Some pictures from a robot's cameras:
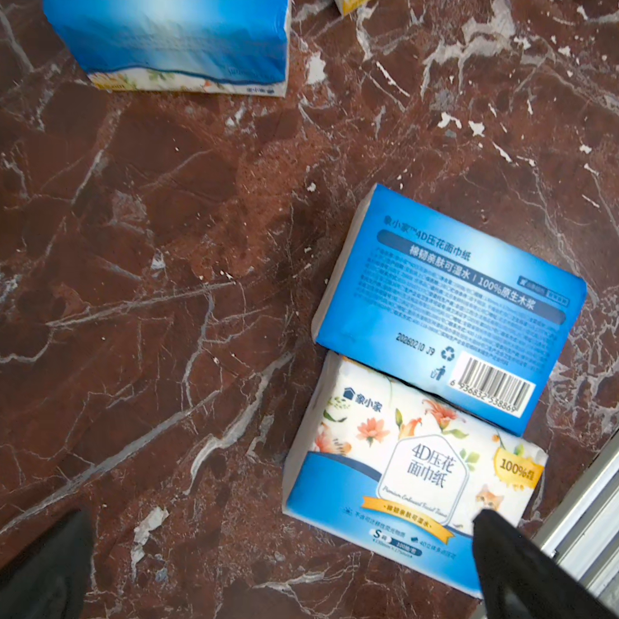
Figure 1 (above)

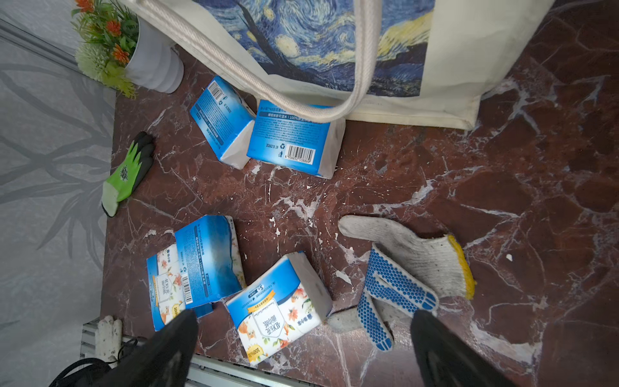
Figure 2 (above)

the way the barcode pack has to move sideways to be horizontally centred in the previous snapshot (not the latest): left.
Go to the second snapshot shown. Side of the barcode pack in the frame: left.
